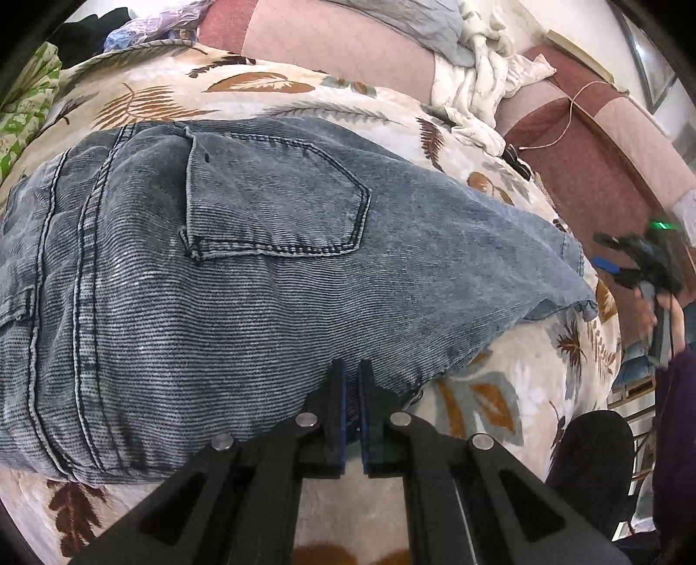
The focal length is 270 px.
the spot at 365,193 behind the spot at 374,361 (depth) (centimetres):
5.3
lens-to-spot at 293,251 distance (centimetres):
12.0
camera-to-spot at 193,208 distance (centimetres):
8.7
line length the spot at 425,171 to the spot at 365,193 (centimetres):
8.5
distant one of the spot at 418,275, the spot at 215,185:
spot at 418,275
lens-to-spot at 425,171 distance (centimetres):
21.5
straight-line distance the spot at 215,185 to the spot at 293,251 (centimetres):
4.8
